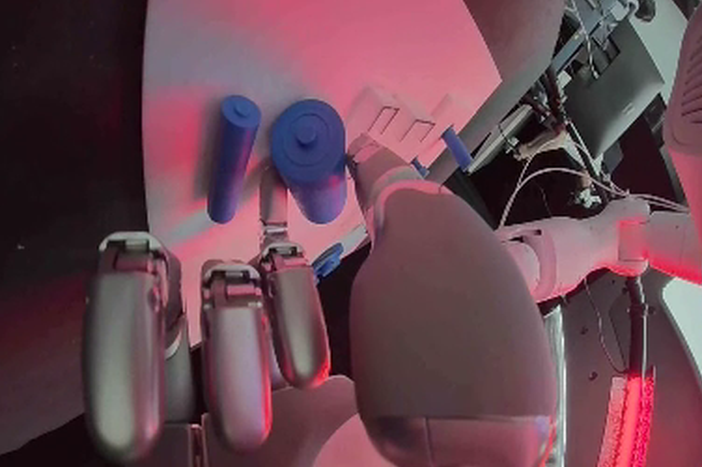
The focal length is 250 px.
Prompt: Please, the length of the slimmer blue peg located at (232, 154)?
A: 15.8 cm
B: 5.0 cm
C: 8.9 cm
Response: B: 5.0 cm

Prompt: If I'm looking through this camera, how far away is the smooth blue cylinder located at (310, 157)?
A: 20.8 cm
B: 5.9 cm
C: 11.1 cm
D: 3.2 cm
Response: C: 11.1 cm

Prompt: If I drew a straight line from the slimmer blue peg located at (232, 154) to the smooth blue cylinder located at (310, 157), how long would it be?
A: 3.8 cm
B: 10.9 cm
C: 7.7 cm
D: 5.4 cm
Response: A: 3.8 cm

